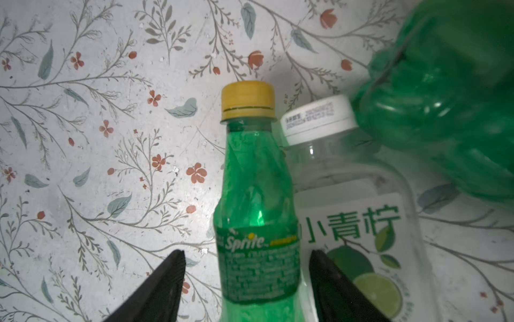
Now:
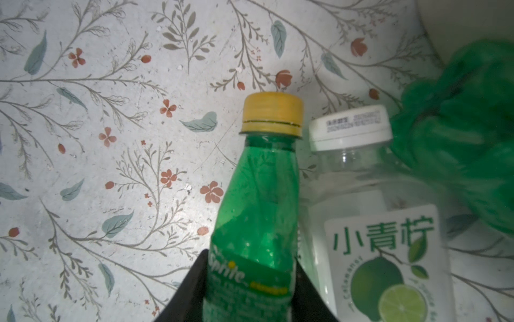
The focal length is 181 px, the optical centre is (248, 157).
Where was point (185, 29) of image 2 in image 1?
[164, 23]
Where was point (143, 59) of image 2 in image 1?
[130, 55]
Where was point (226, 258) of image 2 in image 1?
moved
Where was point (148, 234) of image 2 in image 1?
[145, 214]
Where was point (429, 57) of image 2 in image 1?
[403, 20]
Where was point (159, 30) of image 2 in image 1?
[142, 26]
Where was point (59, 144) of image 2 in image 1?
[69, 138]
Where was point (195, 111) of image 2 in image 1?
[177, 99]
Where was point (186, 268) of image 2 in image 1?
[179, 243]
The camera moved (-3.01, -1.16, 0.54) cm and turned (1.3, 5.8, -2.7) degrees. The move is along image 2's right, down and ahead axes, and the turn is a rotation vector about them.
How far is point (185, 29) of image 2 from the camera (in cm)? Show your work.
Match in image 1: (164, 23)
Lens distortion: small, but non-square pixels can throw off triangulation
Estimated depth: about 13.3 cm
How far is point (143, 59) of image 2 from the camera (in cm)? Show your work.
Match in image 1: (130, 55)
Lens distortion: small, but non-square pixels can throw off triangulation
Estimated depth: about 13.7 cm
